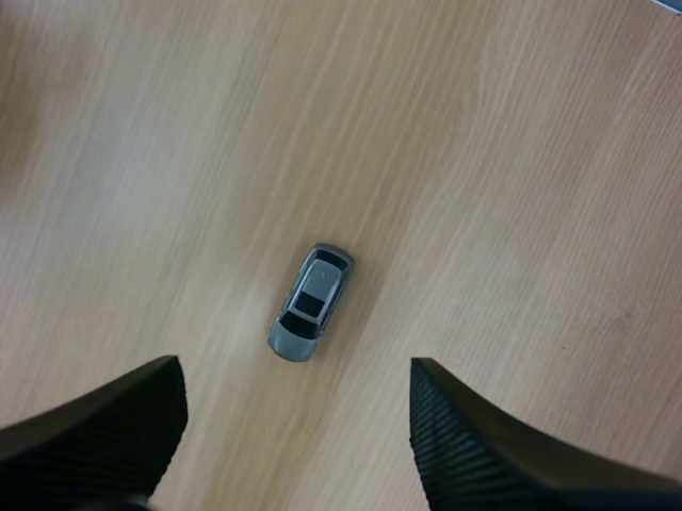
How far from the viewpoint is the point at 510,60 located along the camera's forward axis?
0.225m

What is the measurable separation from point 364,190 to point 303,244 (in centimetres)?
4.6

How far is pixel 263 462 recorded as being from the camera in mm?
251

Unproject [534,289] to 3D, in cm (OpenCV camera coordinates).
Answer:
(11.2, 1.7, 24.2)

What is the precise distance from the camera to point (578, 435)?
0.839 feet

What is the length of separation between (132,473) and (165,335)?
15.9cm

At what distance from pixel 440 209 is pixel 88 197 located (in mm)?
196

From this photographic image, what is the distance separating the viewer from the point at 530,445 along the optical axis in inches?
2.62

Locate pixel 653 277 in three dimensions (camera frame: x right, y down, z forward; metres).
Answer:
(0.185, 0.010, 0.244)

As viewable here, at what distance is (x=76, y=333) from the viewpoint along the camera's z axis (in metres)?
0.236

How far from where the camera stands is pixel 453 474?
0.080 meters

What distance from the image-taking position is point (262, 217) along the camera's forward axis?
0.231 meters

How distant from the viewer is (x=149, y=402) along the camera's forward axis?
9.7cm

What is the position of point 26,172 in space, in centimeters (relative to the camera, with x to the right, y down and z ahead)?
(-17.4, -4.8, 22.4)

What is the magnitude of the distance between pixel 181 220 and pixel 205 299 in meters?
0.046

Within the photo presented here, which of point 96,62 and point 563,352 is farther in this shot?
point 563,352

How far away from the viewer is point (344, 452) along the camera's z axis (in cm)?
25.2

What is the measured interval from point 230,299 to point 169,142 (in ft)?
0.306

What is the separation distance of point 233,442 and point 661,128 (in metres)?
0.309
